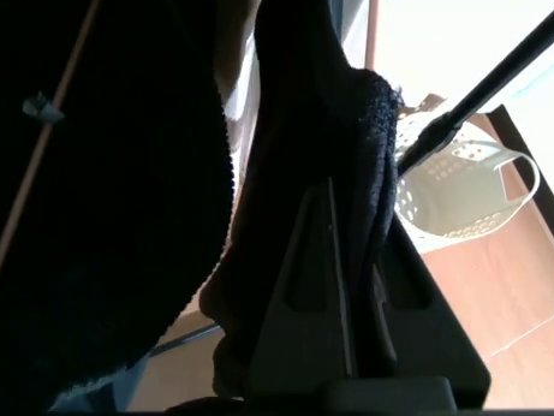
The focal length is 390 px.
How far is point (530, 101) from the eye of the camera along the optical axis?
133.3 centimetres

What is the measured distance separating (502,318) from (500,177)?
50.2 cm

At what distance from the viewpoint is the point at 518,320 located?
1.262 m

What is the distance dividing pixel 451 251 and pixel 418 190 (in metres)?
0.239

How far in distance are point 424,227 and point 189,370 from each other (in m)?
0.861

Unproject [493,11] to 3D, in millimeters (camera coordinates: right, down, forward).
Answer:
(452, -412, 777)

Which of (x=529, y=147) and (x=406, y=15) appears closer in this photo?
(x=406, y=15)

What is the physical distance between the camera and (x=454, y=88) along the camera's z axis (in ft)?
3.729

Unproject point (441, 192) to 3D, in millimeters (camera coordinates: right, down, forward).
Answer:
(562, -51, 1290)

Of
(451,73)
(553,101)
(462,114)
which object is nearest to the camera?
(462,114)

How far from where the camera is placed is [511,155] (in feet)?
3.469

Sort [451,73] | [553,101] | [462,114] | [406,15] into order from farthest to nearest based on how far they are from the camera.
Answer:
[553,101] > [451,73] > [406,15] > [462,114]

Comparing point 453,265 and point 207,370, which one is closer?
point 207,370

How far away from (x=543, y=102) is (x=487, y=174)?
1.401ft

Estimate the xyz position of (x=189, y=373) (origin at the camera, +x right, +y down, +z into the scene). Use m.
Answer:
(-0.233, 0.446, 1.077)

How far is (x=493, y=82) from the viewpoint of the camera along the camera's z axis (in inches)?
14.29

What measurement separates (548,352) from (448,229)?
56.5 centimetres

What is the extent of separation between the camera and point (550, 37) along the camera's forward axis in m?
0.300

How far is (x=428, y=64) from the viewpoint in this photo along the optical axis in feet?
3.056

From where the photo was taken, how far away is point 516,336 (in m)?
1.245

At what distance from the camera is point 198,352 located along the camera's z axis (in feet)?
3.605

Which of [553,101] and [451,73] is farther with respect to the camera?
[553,101]

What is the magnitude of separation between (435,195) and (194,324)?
0.879 meters
